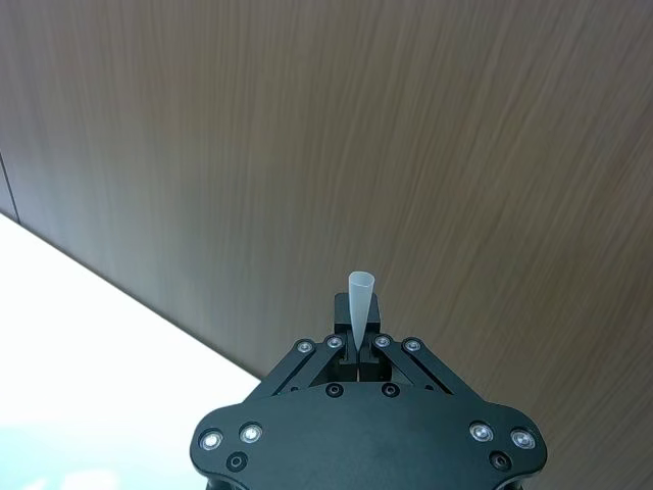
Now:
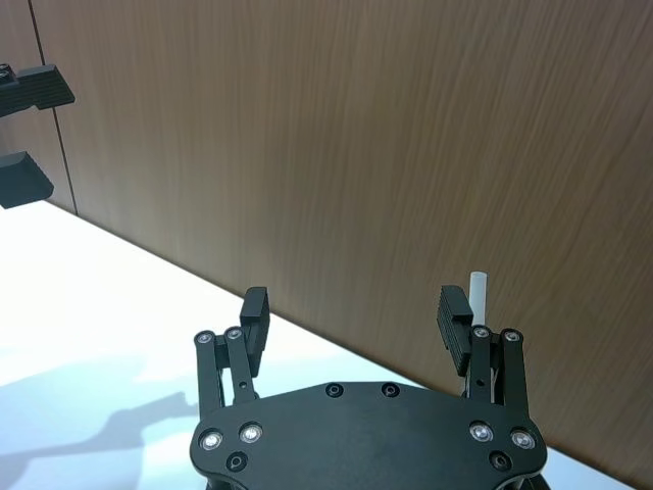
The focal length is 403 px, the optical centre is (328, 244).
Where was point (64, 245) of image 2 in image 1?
[0, 256]
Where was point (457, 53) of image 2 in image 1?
[344, 126]
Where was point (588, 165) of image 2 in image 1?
[459, 247]
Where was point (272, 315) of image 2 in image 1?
[196, 341]
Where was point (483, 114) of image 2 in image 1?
[368, 186]
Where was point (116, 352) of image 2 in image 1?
[31, 376]
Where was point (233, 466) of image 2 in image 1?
on the gripper
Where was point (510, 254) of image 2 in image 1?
[396, 317]
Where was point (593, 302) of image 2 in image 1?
[467, 371]
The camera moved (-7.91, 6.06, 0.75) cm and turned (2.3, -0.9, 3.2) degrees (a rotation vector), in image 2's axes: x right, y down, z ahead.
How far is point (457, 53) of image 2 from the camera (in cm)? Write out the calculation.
Same point in image 1: (344, 126)
Lens distortion: small
Corrected for the turn = (344, 126) rotated by (-2.3, 0.9, -3.2) degrees = (344, 142)
Shift in x = 344 - 457 = -113 px
Pixels from centre = 344 - 328 = 16 px
Depth = (focal length · move right - pixels from centre · move ahead) / shift = (403 · (-7.91) - 16 · 0.75) / (-113) = (-3187.73 - 12) / (-113) = -3199.73 / (-113) = 28.3 cm
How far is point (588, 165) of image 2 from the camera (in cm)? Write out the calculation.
Same point in image 1: (459, 247)
Lens distortion: small
Corrected for the turn = (459, 247) rotated by (-2.3, 0.9, -3.2) degrees = (467, 256)
Shift in x = 467 - 588 = -121 px
Pixels from centre = 467 - 328 = 139 px
Depth = (focal length · move right - pixels from centre · move ahead) / shift = (403 · (-7.91) - 139 · 0.75) / (-121) = (-3187.73 - 104.25) / (-121) = -3291.98 / (-121) = 27.2 cm
